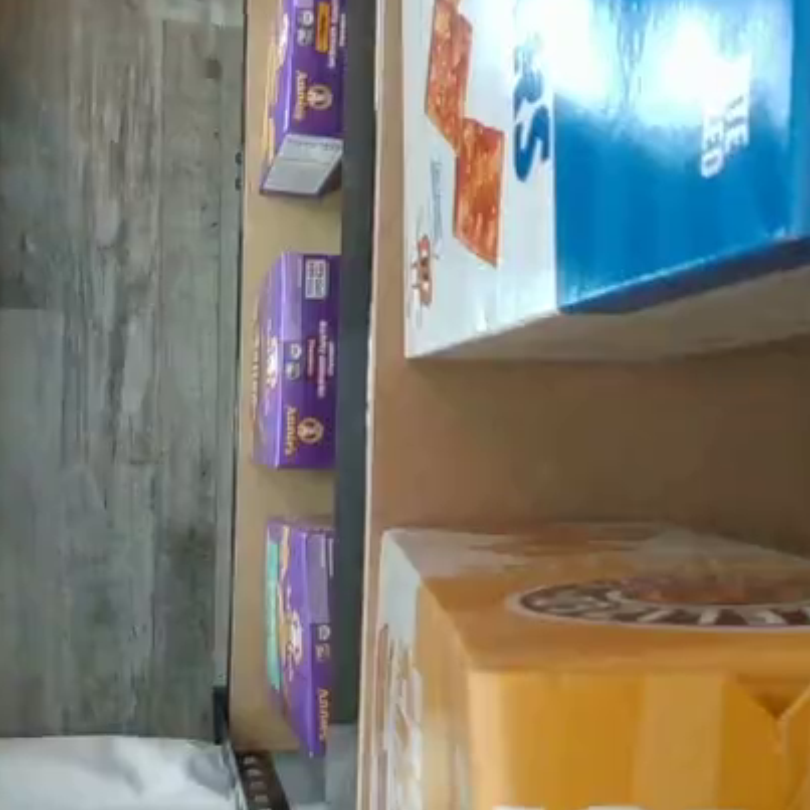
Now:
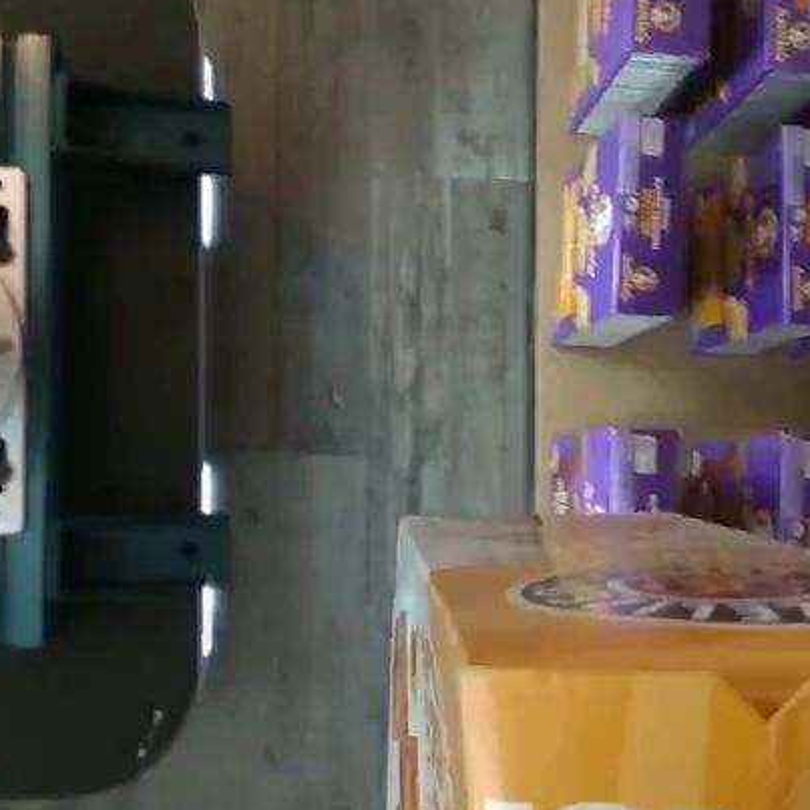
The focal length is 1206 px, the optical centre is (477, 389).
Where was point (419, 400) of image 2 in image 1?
[123, 255]
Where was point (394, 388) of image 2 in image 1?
[96, 241]
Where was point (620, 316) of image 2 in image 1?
[293, 137]
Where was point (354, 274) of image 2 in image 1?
[52, 117]
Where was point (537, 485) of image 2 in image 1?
[242, 342]
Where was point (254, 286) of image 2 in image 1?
out of view
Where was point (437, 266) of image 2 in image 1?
[144, 112]
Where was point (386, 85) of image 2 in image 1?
out of view
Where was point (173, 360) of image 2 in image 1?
out of view
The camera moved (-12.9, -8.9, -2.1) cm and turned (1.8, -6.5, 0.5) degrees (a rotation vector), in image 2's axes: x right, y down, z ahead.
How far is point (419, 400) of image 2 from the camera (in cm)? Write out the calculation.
Match in image 1: (123, 255)
Lens distortion: small
With the camera's turn undone = (123, 255) rotated by (-1.8, 6.5, -0.5) degrees = (267, 299)
Shift in x = 267 - 419 = -152 px
Pixels from centre = 267 - 477 = -210 px
Depth = (focal length * move right - pixels from centre * move ahead) / shift = (1206 * (-12.9) - (-210) * (-2.1)) / (-152) = (-15557.4 - 441) / (-152) = -15998.4 / (-152) = 105.3 cm
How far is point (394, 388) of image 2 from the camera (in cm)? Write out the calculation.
Match in image 1: (96, 241)
Lens distortion: small
With the camera's turn undone = (96, 241) rotated by (-1.8, 6.5, -0.5) degrees = (242, 286)
Shift in x = 242 - 394 = -152 px
Pixels from centre = 242 - 477 = -235 px
Depth = (focal length * move right - pixels from centre * move ahead) / shift = (1206 * (-12.9) - (-235) * (-2.1)) / (-152) = (-15557.4 - 493.5) / (-152) = -16050.9 / (-152) = 105.6 cm
